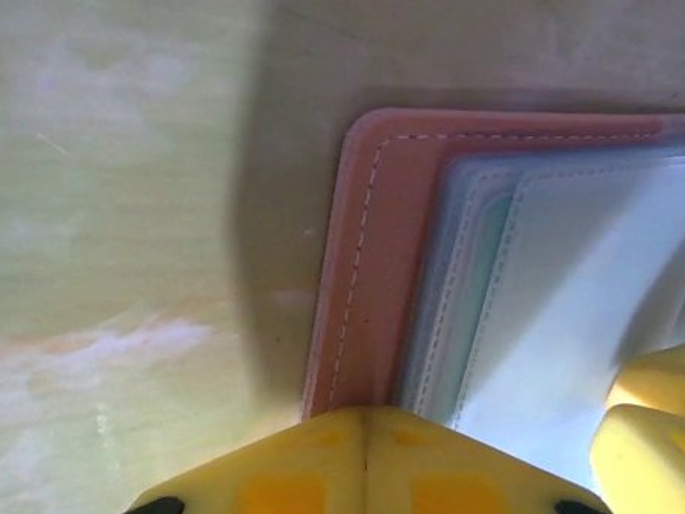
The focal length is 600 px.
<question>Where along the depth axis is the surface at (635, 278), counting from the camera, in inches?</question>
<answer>About 4.2in</answer>
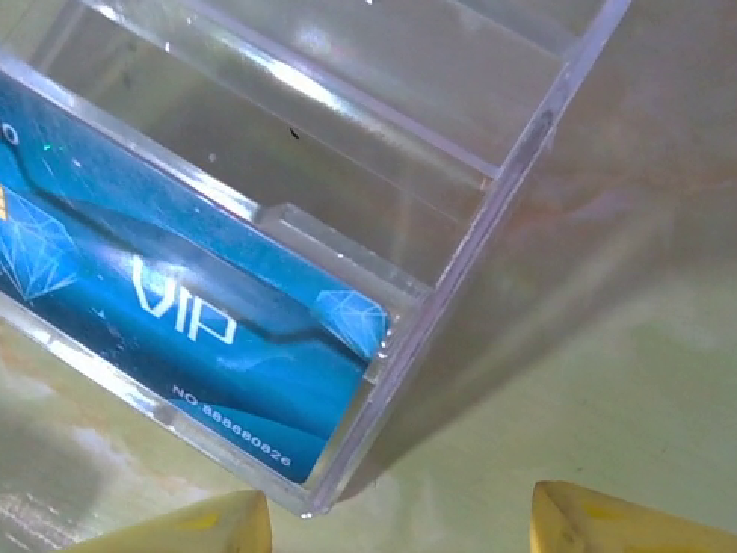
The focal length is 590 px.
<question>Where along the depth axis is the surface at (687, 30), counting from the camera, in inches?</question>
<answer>About 4.8in</answer>
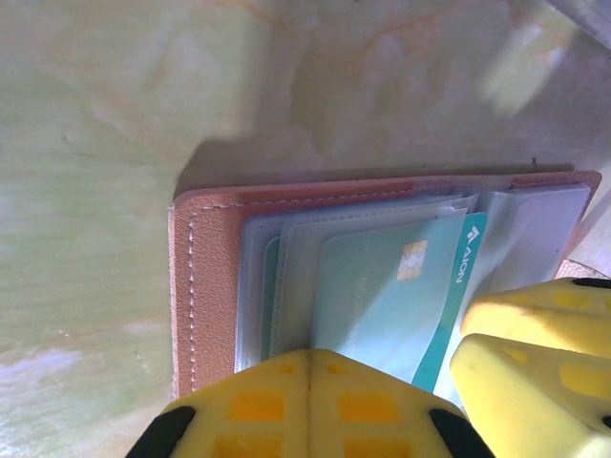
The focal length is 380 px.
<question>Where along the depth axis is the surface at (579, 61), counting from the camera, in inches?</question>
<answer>About 4.5in</answer>
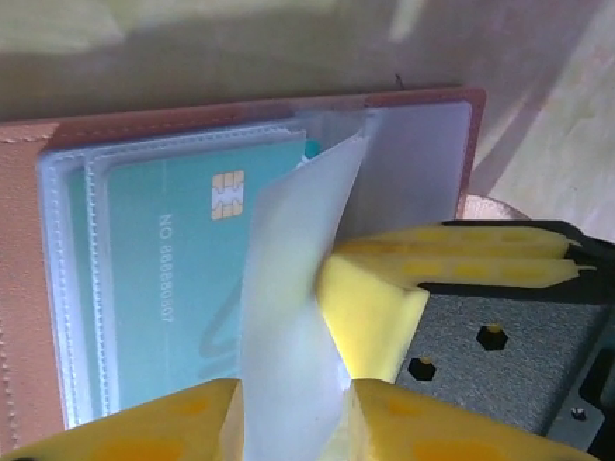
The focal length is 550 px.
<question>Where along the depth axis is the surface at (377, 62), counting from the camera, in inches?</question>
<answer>About 6.1in</answer>
